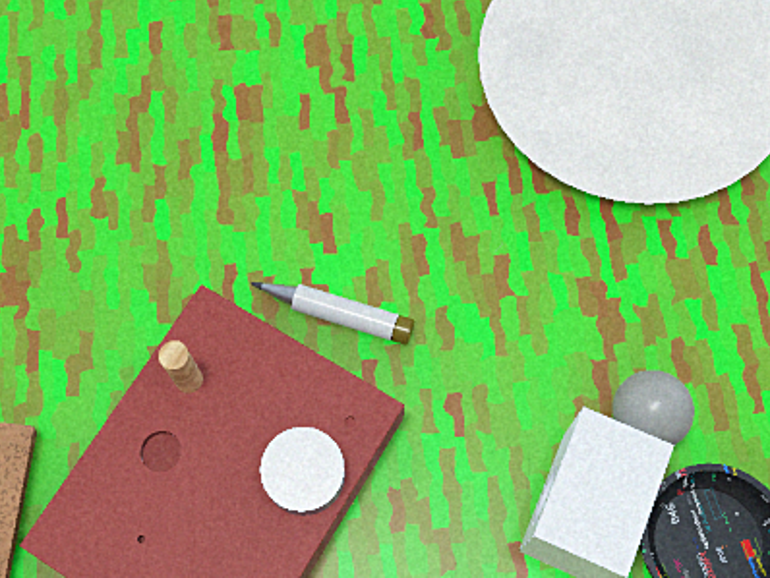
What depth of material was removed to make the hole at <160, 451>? 0.8 centimeters.
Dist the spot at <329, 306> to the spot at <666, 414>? 21.9 centimeters.
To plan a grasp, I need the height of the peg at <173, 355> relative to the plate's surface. 5.7 centimeters.
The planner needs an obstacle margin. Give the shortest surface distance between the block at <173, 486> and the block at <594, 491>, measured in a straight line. 9.7 centimeters.
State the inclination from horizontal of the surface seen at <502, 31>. 18 deg.
